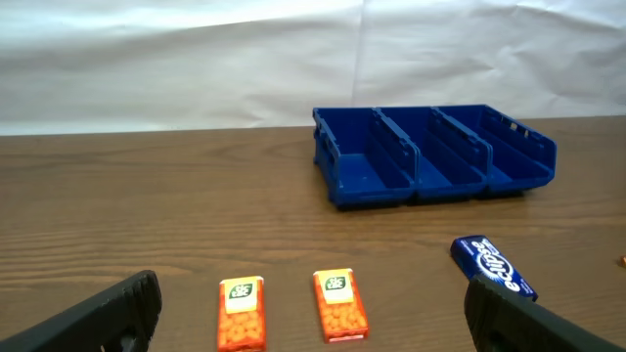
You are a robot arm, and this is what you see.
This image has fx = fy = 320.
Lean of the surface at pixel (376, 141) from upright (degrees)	4
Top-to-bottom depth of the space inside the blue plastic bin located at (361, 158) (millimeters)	77
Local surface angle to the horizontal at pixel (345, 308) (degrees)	5
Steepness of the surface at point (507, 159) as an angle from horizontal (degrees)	90
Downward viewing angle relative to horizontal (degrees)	32
